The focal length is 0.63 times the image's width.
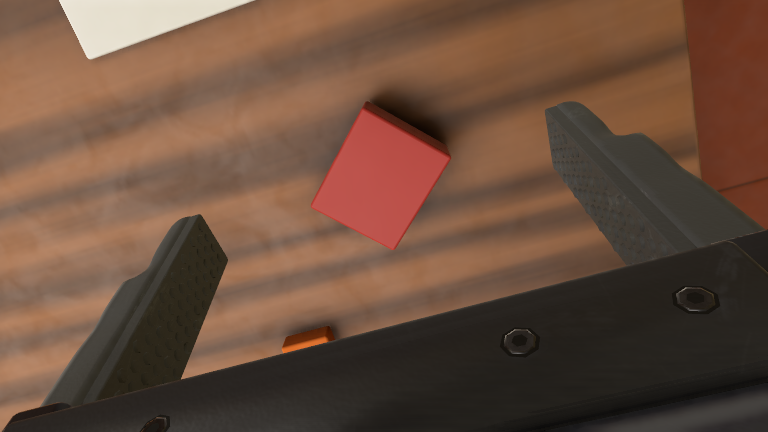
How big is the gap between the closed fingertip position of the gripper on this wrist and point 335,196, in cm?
14.4

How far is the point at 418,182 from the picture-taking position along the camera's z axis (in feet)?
0.96

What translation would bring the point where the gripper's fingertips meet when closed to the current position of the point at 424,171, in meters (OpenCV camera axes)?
(0.027, -0.018, 0.135)

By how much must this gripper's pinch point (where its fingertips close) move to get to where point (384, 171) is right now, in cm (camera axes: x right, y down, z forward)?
(0.3, -1.8, 13.6)

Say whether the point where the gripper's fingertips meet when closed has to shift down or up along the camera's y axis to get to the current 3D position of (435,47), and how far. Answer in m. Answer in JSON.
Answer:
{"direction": "up", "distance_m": 0.094}

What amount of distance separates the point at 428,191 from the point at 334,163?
5.9cm

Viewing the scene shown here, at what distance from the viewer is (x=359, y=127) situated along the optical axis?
11.14 inches

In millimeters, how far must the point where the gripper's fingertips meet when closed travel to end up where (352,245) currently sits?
191

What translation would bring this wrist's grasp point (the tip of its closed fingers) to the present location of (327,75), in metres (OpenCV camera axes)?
(-0.032, -0.079, 0.149)

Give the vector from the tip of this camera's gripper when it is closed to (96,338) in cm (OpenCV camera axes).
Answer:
(-6.4, 3.7, -4.2)

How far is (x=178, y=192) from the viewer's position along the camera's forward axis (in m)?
0.33

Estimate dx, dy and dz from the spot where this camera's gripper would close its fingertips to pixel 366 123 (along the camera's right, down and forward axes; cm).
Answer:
(-0.7, -4.5, 12.6)

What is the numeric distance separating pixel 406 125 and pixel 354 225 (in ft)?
0.23

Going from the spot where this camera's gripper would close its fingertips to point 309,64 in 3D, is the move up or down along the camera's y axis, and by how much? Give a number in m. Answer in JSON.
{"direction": "up", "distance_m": 0.085}

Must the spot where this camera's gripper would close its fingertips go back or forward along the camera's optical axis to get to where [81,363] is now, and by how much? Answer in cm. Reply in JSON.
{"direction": "back", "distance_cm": 4.8}

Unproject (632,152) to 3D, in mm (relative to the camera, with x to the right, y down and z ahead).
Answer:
(55, -14, 109)

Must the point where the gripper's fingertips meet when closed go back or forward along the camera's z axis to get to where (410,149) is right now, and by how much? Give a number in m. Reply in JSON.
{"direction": "forward", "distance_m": 0.131}

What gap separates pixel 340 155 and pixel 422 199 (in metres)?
0.06

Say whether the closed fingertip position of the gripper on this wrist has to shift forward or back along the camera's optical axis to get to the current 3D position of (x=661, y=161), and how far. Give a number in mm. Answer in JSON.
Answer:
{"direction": "back", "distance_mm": 52}

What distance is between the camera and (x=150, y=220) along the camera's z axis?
1.121 feet
